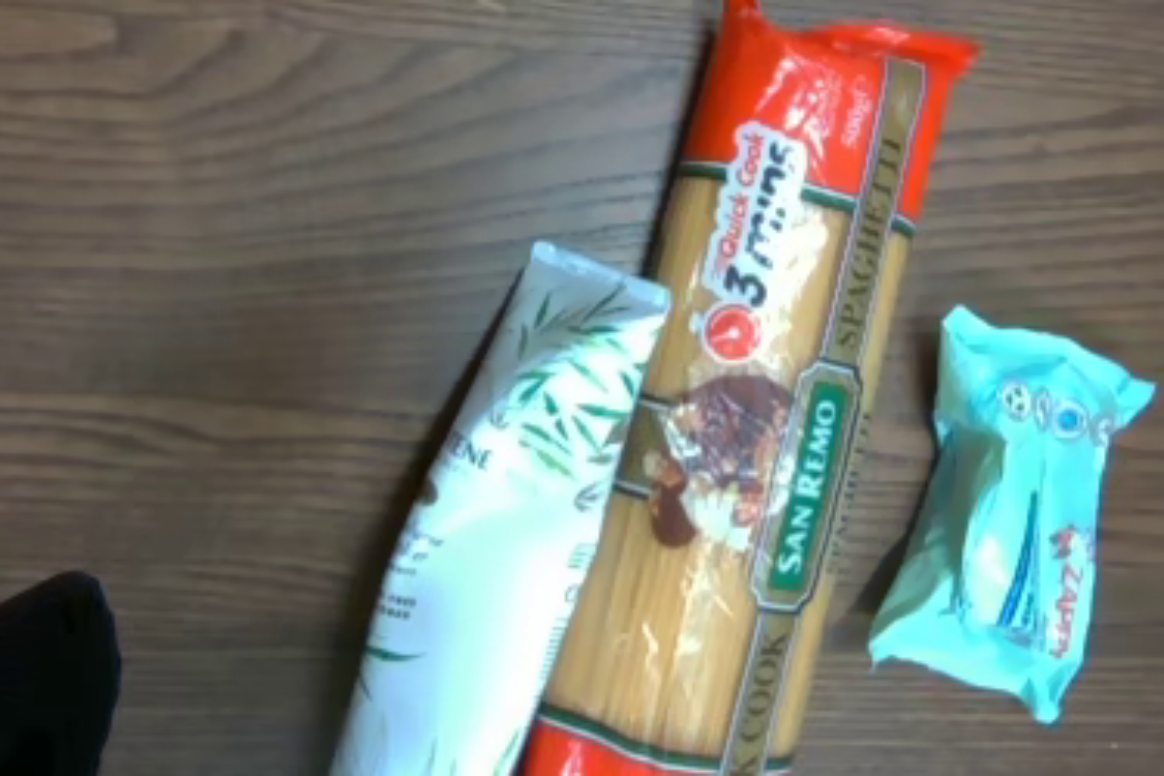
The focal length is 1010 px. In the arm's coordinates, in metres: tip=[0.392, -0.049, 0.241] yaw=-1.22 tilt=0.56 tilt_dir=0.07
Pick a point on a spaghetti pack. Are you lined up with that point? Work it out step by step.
Spaghetti pack: pixel (762, 460)
Where the gripper would land: (515, 446)
Error right in the picture ~ 0.077 m
Error up in the picture ~ -0.007 m
Picture right, in the arm's axes = (cos(yaw), sin(yaw)) = (cos(-1.22), sin(-1.22)) = (0.344, -0.939)
Picture up, in the arm's axes = (-sin(yaw), cos(yaw)) = (0.939, 0.344)
Move = error right * picture right + error up * picture up = 0.077 * (0.344, -0.939) + (-0.007) * (0.939, 0.344) = (0.020, -0.075) m
Goal = tip + move = (0.392, -0.049) + (0.020, -0.075) = (0.412, -0.124) m
Length of the move = sqrt(0.020**2 + (-0.075)**2) = 0.078 m
Lined up (within 0.02 m)? 0.078 >= 0.02, so no
